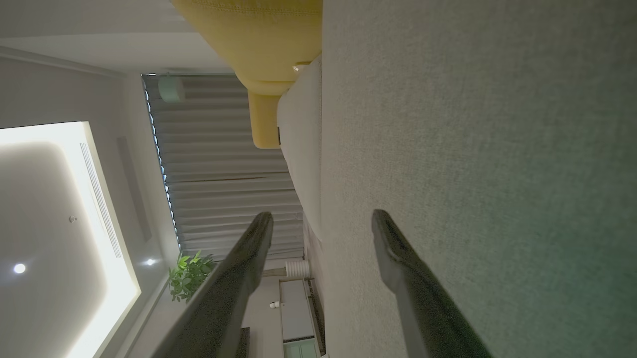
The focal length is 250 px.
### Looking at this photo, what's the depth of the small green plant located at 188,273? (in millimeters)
3403 millimeters.

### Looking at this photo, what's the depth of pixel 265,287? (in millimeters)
3809 millimeters.

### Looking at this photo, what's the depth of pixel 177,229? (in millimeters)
4043 millimeters.

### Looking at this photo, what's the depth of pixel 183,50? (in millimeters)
2027 millimeters.

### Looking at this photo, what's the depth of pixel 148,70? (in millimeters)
2998 millimeters.

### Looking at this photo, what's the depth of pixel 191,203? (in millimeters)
3935 millimeters.

